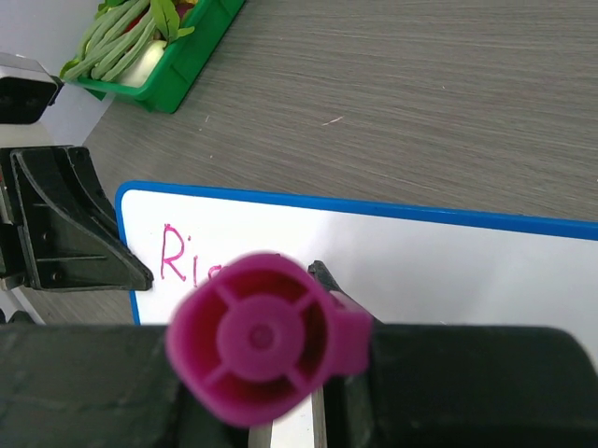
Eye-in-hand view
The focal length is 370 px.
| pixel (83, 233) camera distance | 25.0 cm |
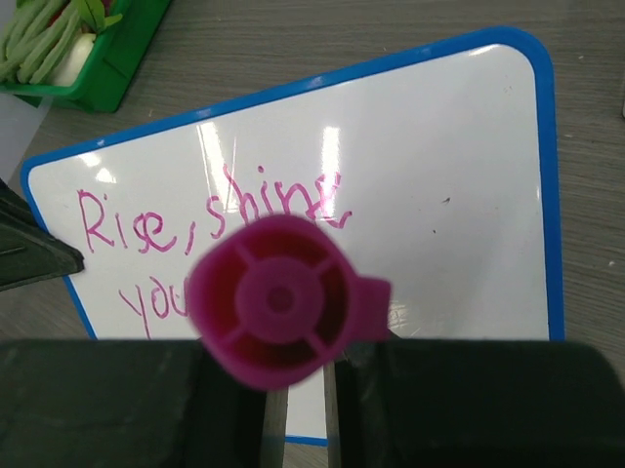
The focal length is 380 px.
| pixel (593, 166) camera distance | 24.4 cm |
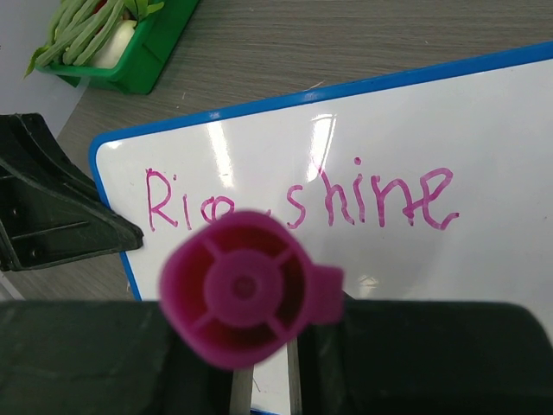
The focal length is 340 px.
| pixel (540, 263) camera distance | 13.7 cm |
